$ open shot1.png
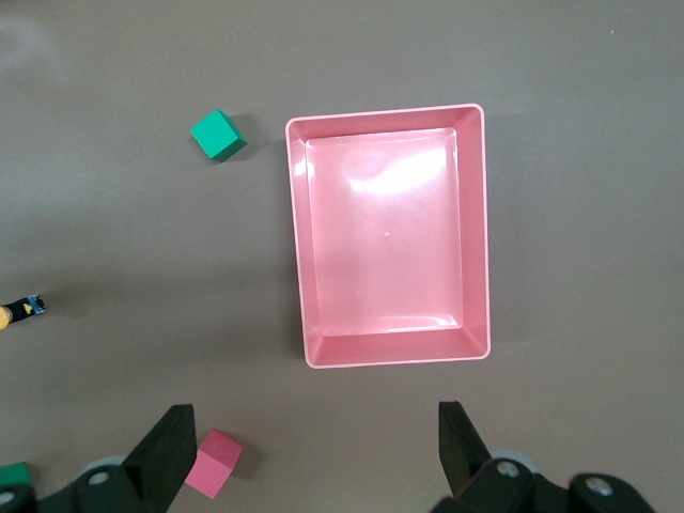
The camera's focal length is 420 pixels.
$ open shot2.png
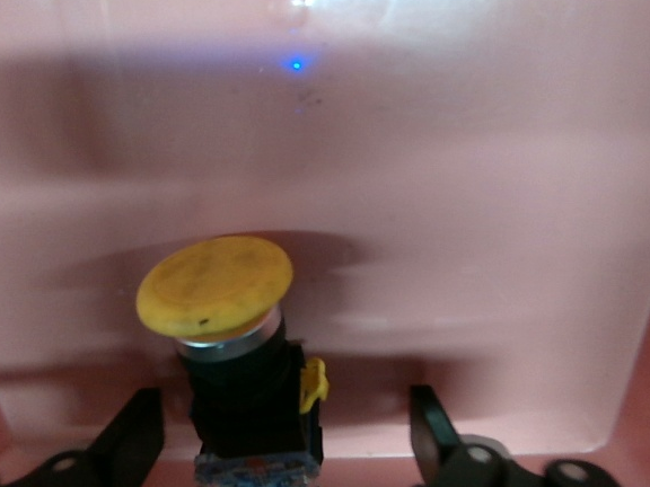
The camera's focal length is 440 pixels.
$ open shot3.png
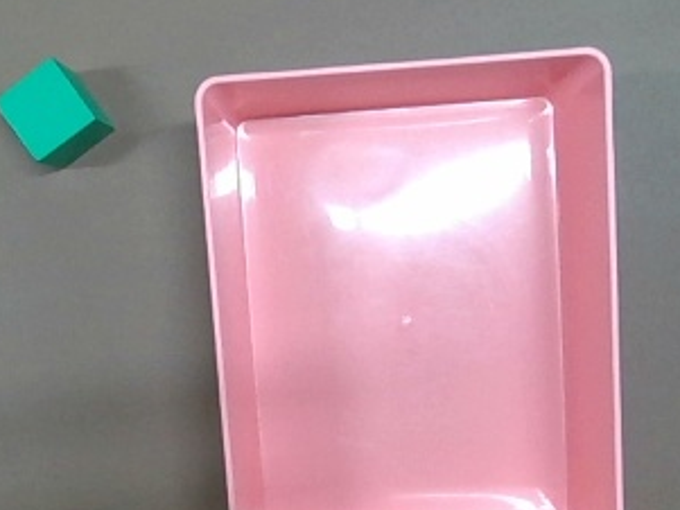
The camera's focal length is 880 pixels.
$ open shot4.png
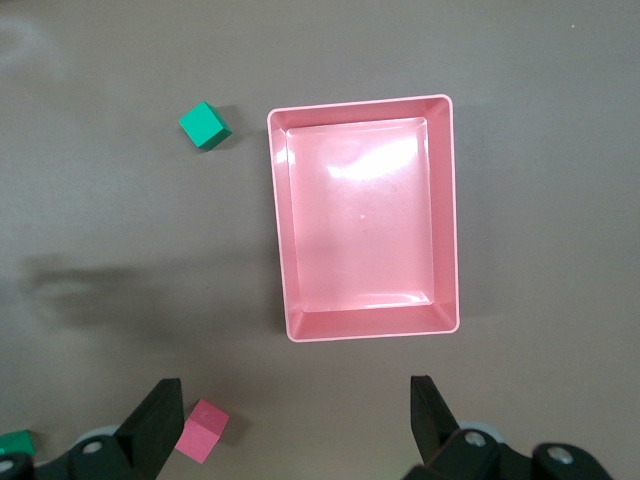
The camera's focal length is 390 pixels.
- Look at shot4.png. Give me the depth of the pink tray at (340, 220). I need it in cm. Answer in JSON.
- {"value_cm": 62.1}
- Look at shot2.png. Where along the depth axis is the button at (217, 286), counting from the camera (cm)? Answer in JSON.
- {"value_cm": 11.3}
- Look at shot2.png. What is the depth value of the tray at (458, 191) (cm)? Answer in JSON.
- {"value_cm": 12.1}
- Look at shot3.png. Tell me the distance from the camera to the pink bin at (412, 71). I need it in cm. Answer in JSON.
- {"value_cm": 53.6}
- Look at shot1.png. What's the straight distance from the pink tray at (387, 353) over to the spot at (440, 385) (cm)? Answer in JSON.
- {"value_cm": 13.7}
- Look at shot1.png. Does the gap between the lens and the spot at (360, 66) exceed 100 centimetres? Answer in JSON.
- {"value": false}
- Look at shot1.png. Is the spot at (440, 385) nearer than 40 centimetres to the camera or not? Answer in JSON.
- {"value": false}
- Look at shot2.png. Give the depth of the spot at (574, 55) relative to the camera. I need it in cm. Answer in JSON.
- {"value_cm": 10.7}
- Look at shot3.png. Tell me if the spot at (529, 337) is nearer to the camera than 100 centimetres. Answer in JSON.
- {"value": true}
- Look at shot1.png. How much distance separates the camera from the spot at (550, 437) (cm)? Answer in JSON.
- {"value_cm": 65.0}
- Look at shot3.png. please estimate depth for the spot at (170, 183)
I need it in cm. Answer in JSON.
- {"value_cm": 62.3}
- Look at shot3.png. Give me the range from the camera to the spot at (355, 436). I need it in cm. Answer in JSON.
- {"value_cm": 62.3}
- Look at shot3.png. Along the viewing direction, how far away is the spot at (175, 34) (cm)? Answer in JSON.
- {"value_cm": 62.2}
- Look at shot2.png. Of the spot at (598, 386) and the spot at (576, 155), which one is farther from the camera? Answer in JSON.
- {"value": "spot at (598, 386)"}
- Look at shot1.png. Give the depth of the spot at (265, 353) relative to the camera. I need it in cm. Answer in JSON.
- {"value_cm": 65.1}
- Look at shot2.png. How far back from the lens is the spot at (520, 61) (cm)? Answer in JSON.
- {"value_cm": 10.8}
